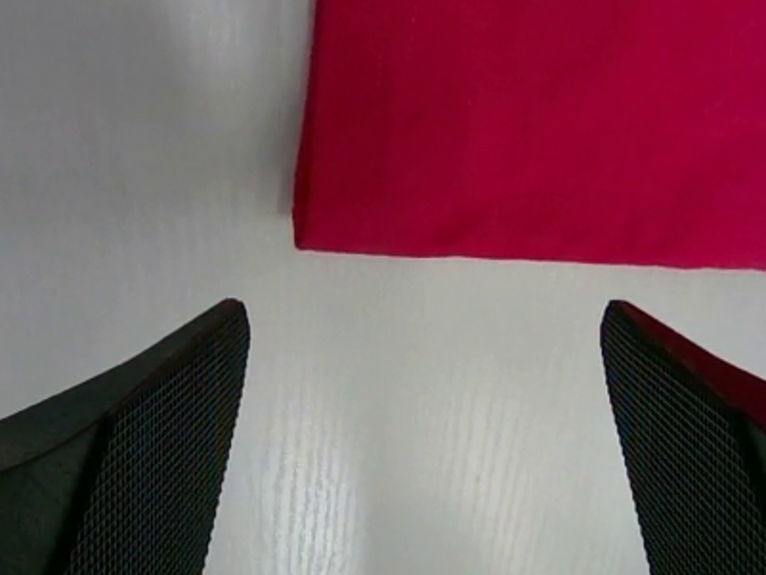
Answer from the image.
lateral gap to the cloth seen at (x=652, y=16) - Right 5.8 centimeters.
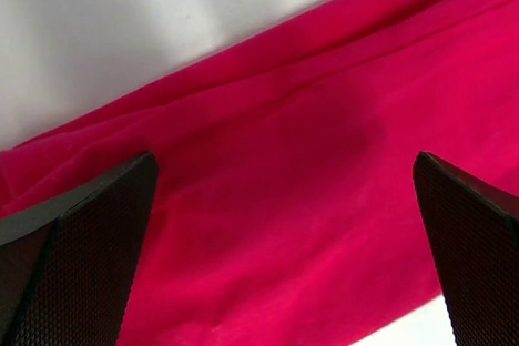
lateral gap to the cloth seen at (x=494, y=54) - Right 8.7 centimeters.
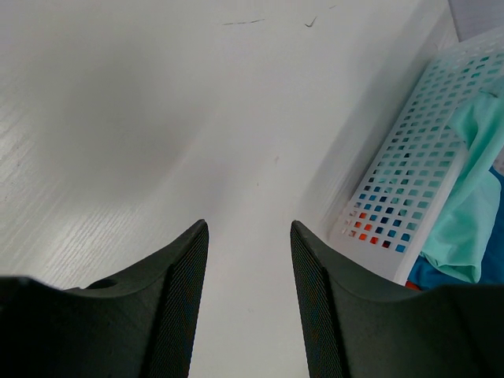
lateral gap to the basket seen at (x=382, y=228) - Right 12.0 centimeters.
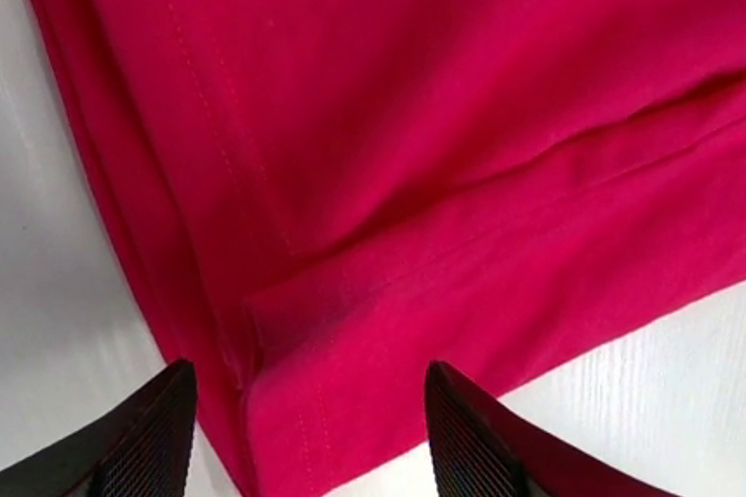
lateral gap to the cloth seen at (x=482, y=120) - Right 4.5 centimeters.
